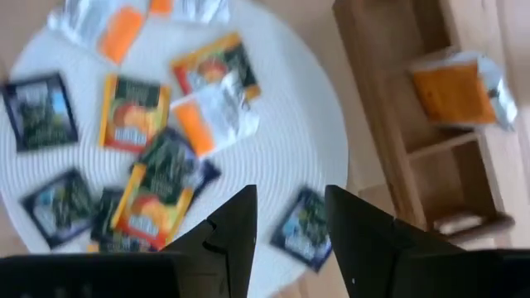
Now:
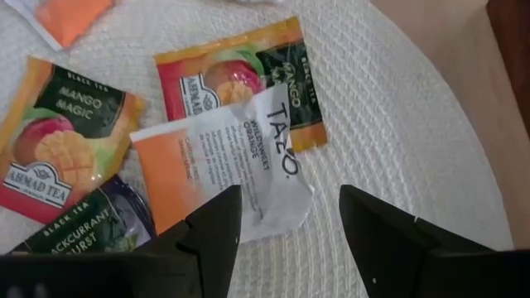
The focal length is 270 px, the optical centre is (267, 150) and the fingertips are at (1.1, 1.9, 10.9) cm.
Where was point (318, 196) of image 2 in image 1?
[261, 119]
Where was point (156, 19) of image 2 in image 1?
[162, 40]
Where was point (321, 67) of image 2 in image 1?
[253, 55]
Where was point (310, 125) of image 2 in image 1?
[252, 86]
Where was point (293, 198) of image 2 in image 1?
[249, 122]
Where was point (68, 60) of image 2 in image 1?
[121, 71]
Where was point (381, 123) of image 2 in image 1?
[287, 84]
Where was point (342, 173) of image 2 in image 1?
[271, 109]
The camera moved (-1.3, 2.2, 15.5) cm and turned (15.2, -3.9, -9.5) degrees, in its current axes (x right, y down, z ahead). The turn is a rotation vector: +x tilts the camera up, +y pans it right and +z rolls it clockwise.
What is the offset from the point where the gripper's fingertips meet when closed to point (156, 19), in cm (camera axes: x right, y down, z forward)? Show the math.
Match in image 1: (162, 40)
Lens distortion: small
With the camera's turn undone = (162, 40) rotated by (-15.2, 3.9, 9.5) degrees = (201, 106)
Parallax in y = 106 - 19 = 87 px
Pixels from centre = 106 - 150 = -44 px
Depth = (focal length * move down - pixels from centre * move ahead) / parallax = (270 * 2.2 - (-44) * 15.5) / 87 = (594 - (-682)) / 87 = 1276 / 87 = 14.7 cm
Right of the camera = (x - centre x) * depth / focal length = (156 - 267) * 14.7 / 270 = -6.0 cm
Down from the camera = (y - centre y) * depth / focal length = (19 - 150) * 14.7 / 270 = -7.1 cm
From the fingertips = (right, down, depth) - fingertips = (-6.0, -7.1, 14.7) - (1.1, 1.9, 10.9) = (-7.1, -9.0, 3.8) cm
Between the fingers? no
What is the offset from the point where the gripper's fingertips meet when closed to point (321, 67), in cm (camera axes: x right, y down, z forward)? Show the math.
Match in image 1: (253, 55)
Lens distortion: small
With the camera's turn undone = (253, 55) rotated by (-15.2, 3.9, 9.5) degrees = (281, 130)
Parallax in y = 130 - 67 = 63 px
Pixels from centre = 130 - 150 = -20 px
Depth = (focal length * move down - pixels from centre * move ahead) / parallax = (270 * 2.2 - (-20) * 15.5) / 63 = (594 - (-310)) / 63 = 904 / 63 = 14.3 cm
Right of the camera = (x - centre x) * depth / focal length = (321 - 267) * 14.3 / 270 = 2.9 cm
Down from the camera = (y - centre y) * depth / focal length = (67 - 150) * 14.3 / 270 = -4.4 cm
From the fingertips = (right, down, depth) - fingertips = (2.9, -4.4, 14.3) - (1.1, 1.9, 10.9) = (1.8, -6.3, 3.4) cm
Between the fingers? no
